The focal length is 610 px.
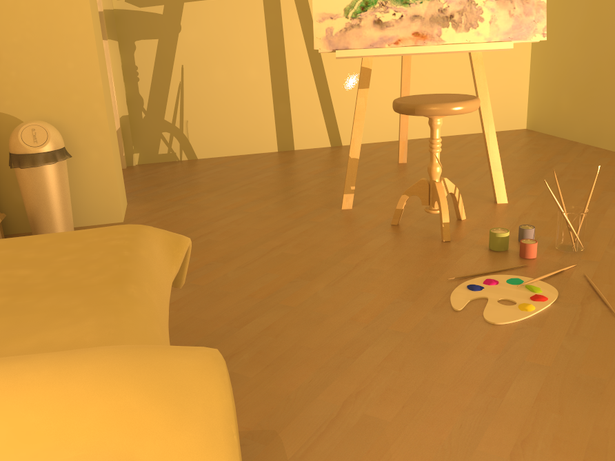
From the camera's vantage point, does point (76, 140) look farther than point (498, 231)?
Yes

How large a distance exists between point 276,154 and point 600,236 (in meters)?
2.42

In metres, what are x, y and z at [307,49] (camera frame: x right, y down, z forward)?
(0.00, -1.26, 4.28)

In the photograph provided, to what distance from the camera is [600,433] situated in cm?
130

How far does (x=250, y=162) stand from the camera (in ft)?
13.5

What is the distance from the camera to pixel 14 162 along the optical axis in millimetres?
2514

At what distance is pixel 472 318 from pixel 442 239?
2.25 ft

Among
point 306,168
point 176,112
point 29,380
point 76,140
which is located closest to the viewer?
point 29,380

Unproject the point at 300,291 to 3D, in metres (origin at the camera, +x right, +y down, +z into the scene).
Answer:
(-0.02, 0.21, 2.07)

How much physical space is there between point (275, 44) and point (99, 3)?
45.5 inches

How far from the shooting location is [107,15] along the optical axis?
12.8ft

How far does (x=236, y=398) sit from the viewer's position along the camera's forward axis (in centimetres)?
149

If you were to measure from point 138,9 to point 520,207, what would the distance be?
2.71 m

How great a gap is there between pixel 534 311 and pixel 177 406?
1.40 meters

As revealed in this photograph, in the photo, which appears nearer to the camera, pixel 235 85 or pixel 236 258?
pixel 236 258

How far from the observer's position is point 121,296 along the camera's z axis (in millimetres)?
1046

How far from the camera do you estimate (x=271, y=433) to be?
53.2 inches

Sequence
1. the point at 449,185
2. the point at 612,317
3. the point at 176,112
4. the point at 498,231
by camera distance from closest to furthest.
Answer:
the point at 612,317
the point at 498,231
the point at 449,185
the point at 176,112

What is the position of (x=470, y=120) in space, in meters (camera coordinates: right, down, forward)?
(1.26, -0.85, 4.70)

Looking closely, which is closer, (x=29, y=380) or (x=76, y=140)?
(x=29, y=380)

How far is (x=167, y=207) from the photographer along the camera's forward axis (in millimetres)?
3170

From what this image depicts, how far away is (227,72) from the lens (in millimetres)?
4205

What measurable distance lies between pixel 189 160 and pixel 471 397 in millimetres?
3217
